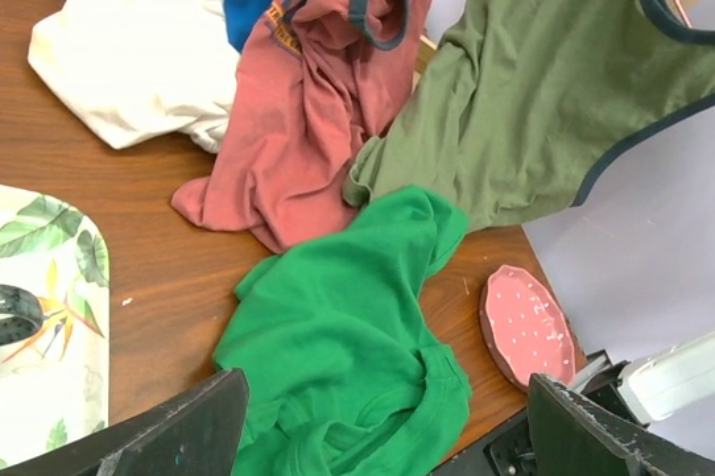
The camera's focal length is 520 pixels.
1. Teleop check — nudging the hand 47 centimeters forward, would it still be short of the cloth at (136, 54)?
No
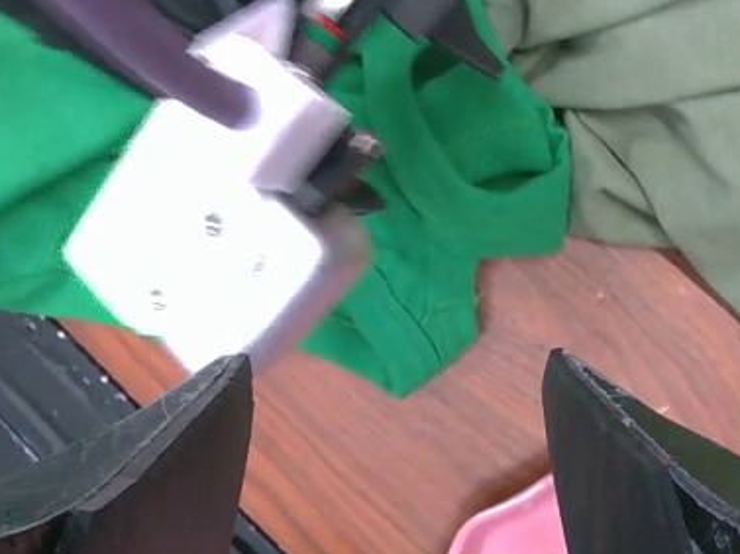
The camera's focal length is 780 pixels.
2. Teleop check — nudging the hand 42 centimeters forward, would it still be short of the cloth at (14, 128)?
No
